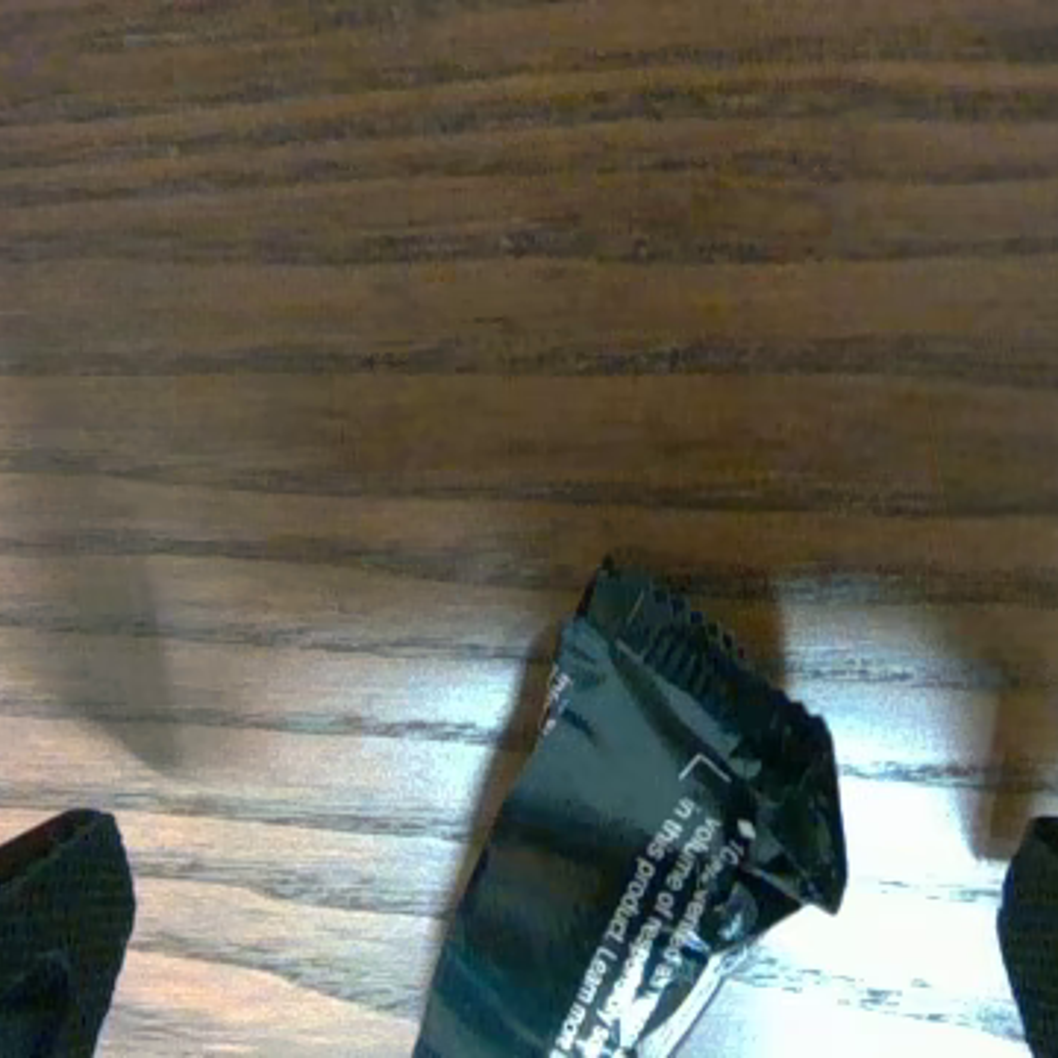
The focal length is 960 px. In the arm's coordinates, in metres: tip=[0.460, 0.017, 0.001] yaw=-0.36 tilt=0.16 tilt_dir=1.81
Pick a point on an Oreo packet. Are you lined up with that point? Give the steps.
Oreo packet: at (662, 841)
Where the gripper would land: (547, 869)
Error right in the picture ≈ 0.011 m
Error up in the picture ≈ 0.011 m
Picture right, in the arm's axes = (cos(yaw), sin(yaw)) = (cos(-0.36), sin(-0.36)) = (0.936, -0.352)
Picture up, in the arm's axes = (-sin(yaw), cos(yaw)) = (0.352, 0.936)
Move = error right × picture right + error up × picture up = 0.011 × (0.936, -0.352) + 0.011 × (0.352, 0.936) = (0.014, 0.006) m
Target = tip + move = (0.460, 0.017) + (0.014, 0.006) = (0.474, 0.023) m
Length of the move = √(0.014² + 0.006²) = 0.015 m
Lined up (within 0.02 m)? 0.015 < 0.02, so yes
